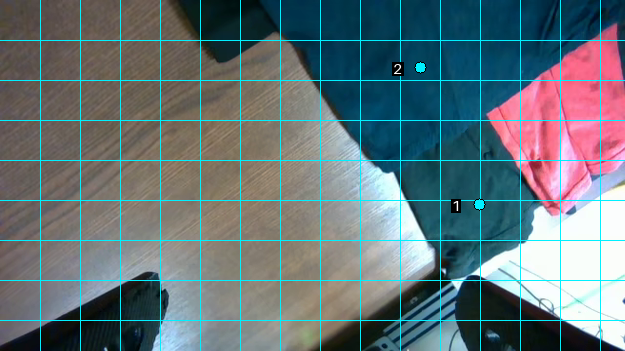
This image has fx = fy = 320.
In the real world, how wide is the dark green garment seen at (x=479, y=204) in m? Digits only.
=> 0.120
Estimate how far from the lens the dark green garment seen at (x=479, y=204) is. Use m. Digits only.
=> 0.342
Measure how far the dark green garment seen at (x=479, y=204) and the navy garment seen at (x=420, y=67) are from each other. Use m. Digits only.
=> 0.173
